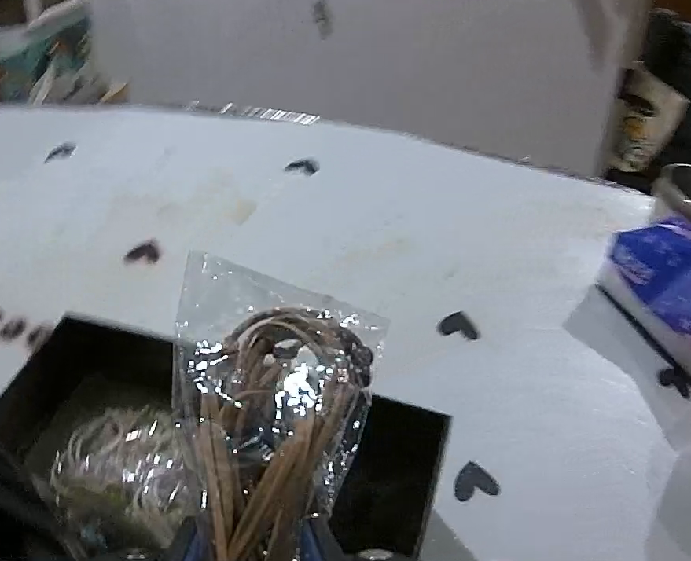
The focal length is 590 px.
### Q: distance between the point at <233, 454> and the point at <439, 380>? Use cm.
22.4 centimeters.

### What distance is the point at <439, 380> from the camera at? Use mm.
348 millimeters.

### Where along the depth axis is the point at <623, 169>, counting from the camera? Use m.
1.177 meters.

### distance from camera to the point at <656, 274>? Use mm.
374 millimeters.

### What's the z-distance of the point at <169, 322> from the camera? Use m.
0.373 meters.

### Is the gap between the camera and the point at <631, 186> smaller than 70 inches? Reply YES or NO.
YES.

